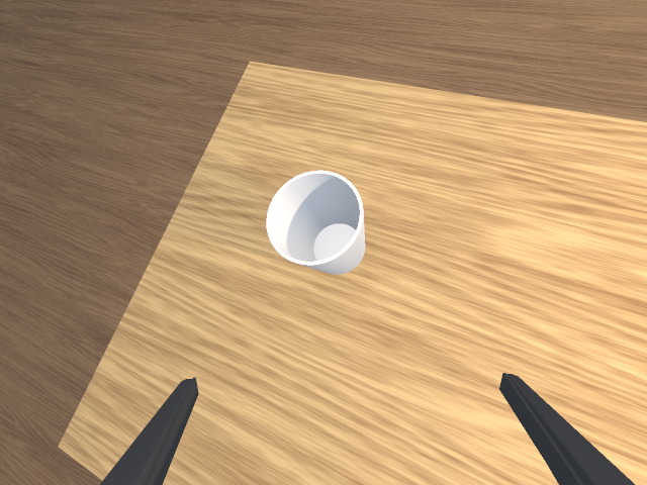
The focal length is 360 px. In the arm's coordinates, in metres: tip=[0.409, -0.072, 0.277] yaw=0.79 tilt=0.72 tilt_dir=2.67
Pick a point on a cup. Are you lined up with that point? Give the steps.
Cup: at (318, 222)
Where the gripper would land if lowered vertically: (398, 363)
Gap right in the picture ≈ -0.074 m
Gap up in the picture ≈ 0.148 m
Picture right, in the arm's axes = (cos(yaw), sin(yaw)) = (cos(0.79), sin(0.79)) = (0.704, 0.710)
Picture up, in the arm's axes = (-sin(yaw), cos(yaw)) = (-0.710, 0.704)
Move = gap right × picture right + gap up × picture up = -0.074 × (0.704, 0.710) + 0.148 × (-0.710, 0.704) = (-0.157, 0.052) m
Target = tip + move = (0.409, -0.072) + (-0.157, 0.052) = (0.252, -0.020) m
Length of the move = √((-0.157)² + 0.052²) = 0.165 m
Lined up (within 0.02 m)? 0.165 ≥ 0.02, so no
